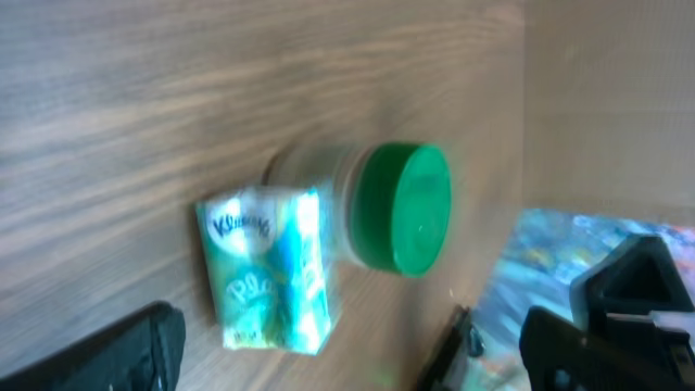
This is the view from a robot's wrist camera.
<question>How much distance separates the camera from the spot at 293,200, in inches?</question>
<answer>I'd estimate 5.7 in.</answer>
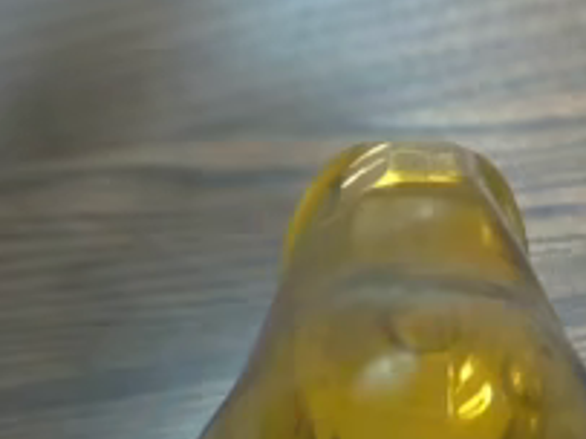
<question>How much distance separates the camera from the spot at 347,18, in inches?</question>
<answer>I'd estimate 11.8 in.</answer>
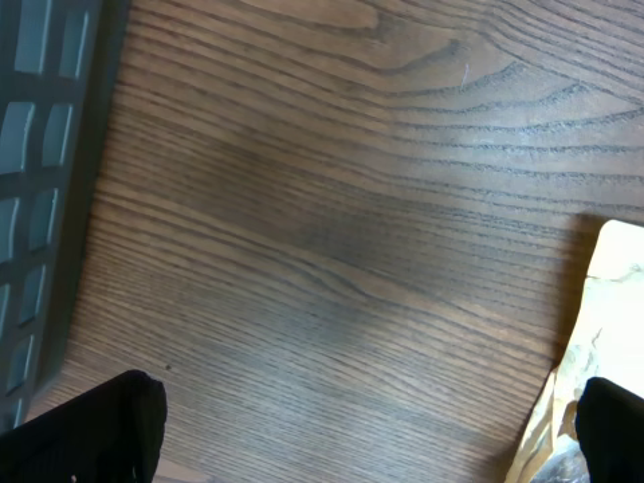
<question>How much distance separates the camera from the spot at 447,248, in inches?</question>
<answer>I'd estimate 8.8 in.</answer>
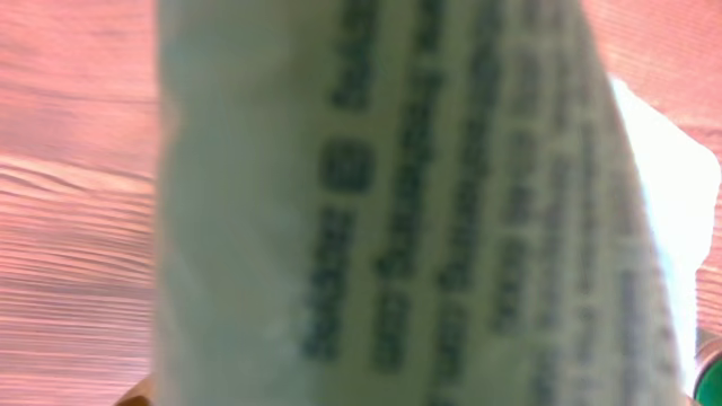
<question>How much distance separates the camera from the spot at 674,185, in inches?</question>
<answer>I'd estimate 12.0 in.</answer>
